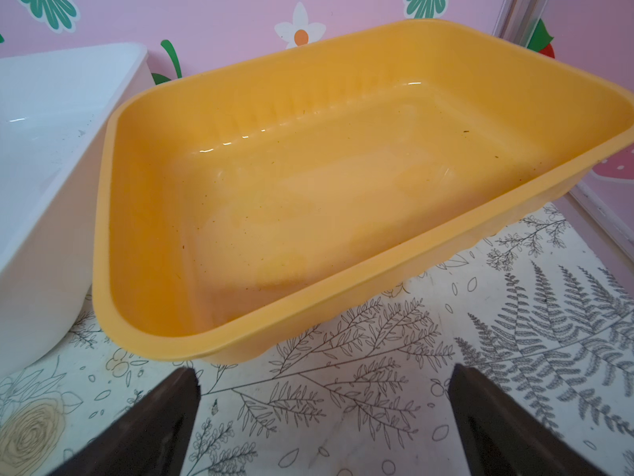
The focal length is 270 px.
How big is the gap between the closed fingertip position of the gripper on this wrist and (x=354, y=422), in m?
0.069

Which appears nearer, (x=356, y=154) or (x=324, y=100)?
(x=356, y=154)

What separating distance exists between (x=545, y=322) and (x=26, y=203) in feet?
1.510

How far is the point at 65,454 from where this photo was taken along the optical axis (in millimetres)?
150

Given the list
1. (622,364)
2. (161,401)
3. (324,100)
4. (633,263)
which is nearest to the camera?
(161,401)

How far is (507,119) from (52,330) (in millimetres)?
395

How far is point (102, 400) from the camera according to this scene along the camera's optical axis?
6.44 inches

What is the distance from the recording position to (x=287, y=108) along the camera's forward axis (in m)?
0.295

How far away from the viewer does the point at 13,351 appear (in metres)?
0.162

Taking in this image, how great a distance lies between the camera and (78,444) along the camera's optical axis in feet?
0.497

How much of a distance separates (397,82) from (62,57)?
42.6 cm

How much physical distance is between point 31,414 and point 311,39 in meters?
0.419

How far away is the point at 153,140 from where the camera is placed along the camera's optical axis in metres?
0.248

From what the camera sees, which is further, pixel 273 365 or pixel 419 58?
pixel 419 58

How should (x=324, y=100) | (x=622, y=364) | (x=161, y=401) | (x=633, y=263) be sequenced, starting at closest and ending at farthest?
1. (x=161, y=401)
2. (x=622, y=364)
3. (x=633, y=263)
4. (x=324, y=100)

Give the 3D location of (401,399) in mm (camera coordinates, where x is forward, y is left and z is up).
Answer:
(150, -48, -84)

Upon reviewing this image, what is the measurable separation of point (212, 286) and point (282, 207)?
8.5cm

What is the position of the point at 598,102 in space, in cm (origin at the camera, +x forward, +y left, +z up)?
(18.0, -19.6, 8.8)

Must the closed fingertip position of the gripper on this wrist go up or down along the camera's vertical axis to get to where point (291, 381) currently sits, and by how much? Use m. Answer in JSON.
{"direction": "down", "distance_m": 0.030}

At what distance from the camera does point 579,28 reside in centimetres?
27.1

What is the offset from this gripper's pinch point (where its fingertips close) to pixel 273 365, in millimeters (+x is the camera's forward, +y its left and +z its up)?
(71, 29, -24)

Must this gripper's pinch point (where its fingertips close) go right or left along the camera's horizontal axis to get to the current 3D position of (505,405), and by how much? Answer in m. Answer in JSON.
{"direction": "right", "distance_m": 0.050}

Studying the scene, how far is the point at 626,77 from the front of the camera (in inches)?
9.31

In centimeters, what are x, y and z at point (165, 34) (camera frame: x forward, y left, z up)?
(33.3, 19.0, 23.7)

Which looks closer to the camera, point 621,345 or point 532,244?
point 621,345

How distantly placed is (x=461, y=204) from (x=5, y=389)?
1.132ft

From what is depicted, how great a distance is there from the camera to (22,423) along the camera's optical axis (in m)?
0.160
